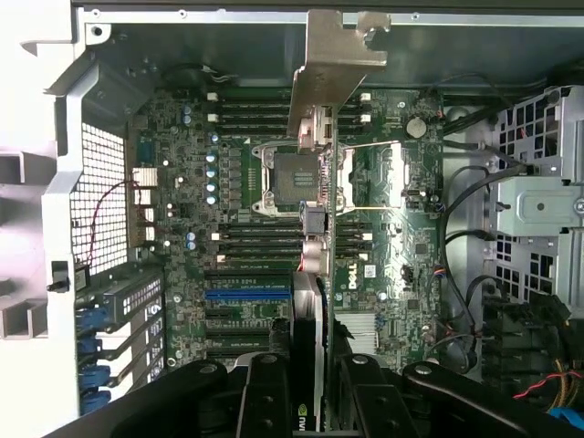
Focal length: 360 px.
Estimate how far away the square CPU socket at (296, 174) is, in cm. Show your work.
True size ≈ 4.9 cm
Edges: (296, 154), (296, 203)
Size in pixels = 203 − 154 = 49 px
Distance = focal length × true size ÷ size in pixels = 360 × 4.9 ÷ 49 = 36.0 cm
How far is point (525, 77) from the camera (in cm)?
32.9
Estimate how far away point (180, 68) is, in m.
0.300
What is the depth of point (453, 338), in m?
0.370
